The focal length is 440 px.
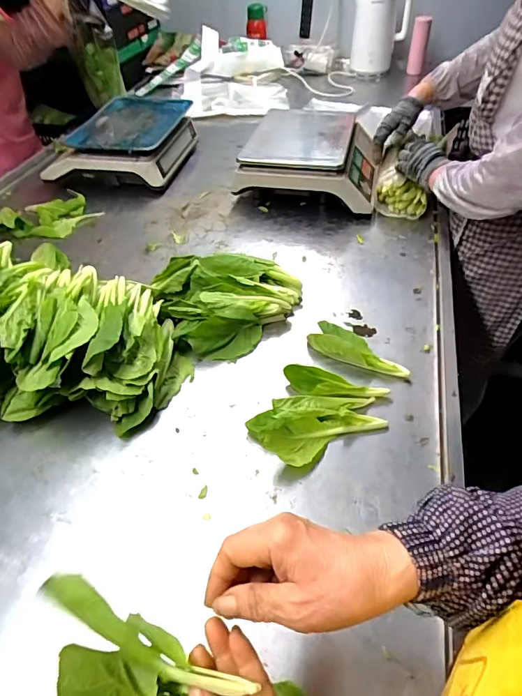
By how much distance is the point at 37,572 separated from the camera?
46.0 centimetres

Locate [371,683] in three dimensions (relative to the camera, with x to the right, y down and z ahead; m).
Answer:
(0.097, 0.294, 0.383)

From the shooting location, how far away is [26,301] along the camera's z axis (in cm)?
56.3

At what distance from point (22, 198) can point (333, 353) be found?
92.8cm

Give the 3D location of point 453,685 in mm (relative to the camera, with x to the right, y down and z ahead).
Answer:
(121, 213, 275)

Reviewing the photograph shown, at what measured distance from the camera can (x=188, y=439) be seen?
56.7 centimetres

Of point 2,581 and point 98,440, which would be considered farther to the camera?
point 98,440

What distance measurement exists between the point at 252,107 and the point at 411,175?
84.2 centimetres

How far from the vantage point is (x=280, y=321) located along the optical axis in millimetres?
722

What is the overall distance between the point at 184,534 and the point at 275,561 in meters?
0.23

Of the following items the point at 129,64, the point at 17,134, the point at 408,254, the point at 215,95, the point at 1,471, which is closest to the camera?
the point at 1,471

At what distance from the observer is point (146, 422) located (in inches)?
23.16

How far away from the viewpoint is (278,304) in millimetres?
697

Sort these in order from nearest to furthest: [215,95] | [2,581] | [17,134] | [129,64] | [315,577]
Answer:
[315,577] → [2,581] → [17,134] → [215,95] → [129,64]

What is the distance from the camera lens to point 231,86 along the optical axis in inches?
65.89

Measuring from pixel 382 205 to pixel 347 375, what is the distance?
0.47 meters

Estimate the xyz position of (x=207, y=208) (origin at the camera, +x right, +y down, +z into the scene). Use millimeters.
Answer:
(-124, -324, 1017)

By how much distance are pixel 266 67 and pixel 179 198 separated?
3.504 ft

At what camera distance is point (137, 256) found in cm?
90.7

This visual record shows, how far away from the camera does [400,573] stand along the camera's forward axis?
27.8cm

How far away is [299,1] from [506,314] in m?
2.08

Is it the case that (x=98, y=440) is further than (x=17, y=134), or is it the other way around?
(x=17, y=134)

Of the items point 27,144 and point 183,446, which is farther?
point 27,144
